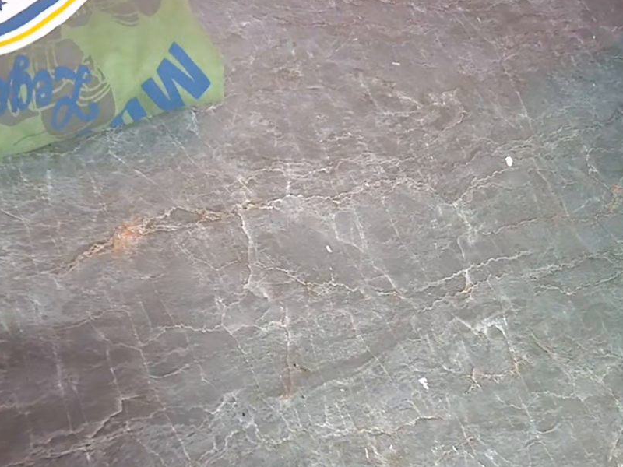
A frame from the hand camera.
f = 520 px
The bare grey desk at 270,362 — depth? Tell me briefly.
Approximately 0.241m.
depth of point 582,321
Tell me briefly.
Roughly 0.355m from the viewpoint.
The bare grey desk at 270,362 is how far from point 387,175? Tell me briefly.
Estimated: 0.143m.
From this vantage point, how far off is point 83,30? Answer in a sentence.
Point 83,30 sits about 0.232m away.
